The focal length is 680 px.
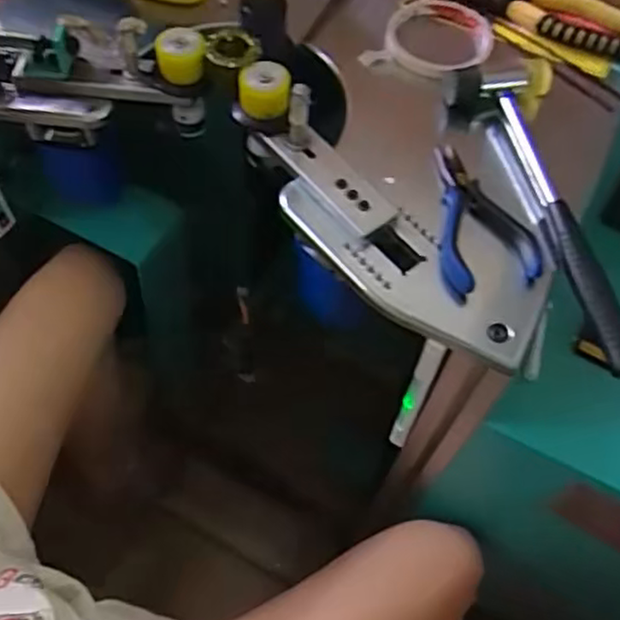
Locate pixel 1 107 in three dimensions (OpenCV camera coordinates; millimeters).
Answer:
(-240, -157, 528)

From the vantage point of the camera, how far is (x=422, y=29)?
0.596 m

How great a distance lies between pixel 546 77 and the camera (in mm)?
541

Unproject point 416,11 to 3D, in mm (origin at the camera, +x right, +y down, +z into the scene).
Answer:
(91, -258, 599)

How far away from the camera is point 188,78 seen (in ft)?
1.700

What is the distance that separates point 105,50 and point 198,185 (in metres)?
0.240

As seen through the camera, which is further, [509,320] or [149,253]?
[149,253]

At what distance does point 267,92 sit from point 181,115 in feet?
0.296

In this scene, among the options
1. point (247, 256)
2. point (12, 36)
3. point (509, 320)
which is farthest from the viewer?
point (247, 256)

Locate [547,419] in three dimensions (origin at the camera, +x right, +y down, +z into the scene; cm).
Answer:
(17.8, 8.2, 51.6)

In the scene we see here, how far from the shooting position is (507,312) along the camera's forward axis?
451 millimetres

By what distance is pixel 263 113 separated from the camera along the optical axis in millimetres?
502

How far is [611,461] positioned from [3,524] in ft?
1.668

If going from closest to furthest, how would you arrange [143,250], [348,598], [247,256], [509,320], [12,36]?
[509,320], [12,36], [348,598], [143,250], [247,256]

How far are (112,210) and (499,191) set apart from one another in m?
0.407

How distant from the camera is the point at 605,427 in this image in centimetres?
51.2

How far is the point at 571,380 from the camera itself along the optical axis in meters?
0.533

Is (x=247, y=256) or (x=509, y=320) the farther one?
(x=247, y=256)

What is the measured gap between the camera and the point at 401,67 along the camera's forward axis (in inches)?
22.41

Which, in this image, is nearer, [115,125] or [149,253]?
[115,125]

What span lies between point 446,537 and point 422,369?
220mm

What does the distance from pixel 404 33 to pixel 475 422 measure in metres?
0.336

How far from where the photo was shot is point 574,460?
503mm
